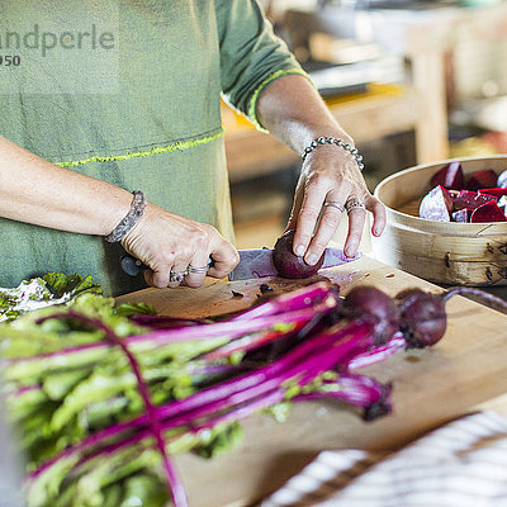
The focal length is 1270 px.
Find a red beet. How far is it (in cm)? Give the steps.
Location: (421, 317)
Opposite edges: (415, 289), (427, 345)
Size in pixels = √((427 − 415)² + (345 − 289)²) = 57 px
True size ≈ 5.2 cm
Depth = focal length × true size / size in pixels = 1270 × 5.2 / 57 = 115.9 cm
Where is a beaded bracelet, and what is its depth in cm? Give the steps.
Location: (336, 143)
Opposite edges: (311, 142), (363, 157)
Size in pixels = √((363 − 311)² + (157 − 142)²) = 54 px
True size ≈ 6.4 cm
Depth = focal length × true size / size in pixels = 1270 × 6.4 / 54 = 150.5 cm
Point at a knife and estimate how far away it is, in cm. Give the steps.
Location: (247, 263)
Opposite edges: (123, 268), (359, 257)
Size in pixels = √((359 − 123)² + (268 − 257)²) = 236 px
True size ≈ 26.3 cm
Depth = focal length × true size / size in pixels = 1270 × 26.3 / 236 = 141.5 cm
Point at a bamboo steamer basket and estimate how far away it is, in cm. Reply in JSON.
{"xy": [483, 238], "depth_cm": 132.1}
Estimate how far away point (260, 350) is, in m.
1.117
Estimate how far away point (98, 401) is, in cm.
102.8
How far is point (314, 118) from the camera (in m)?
1.556
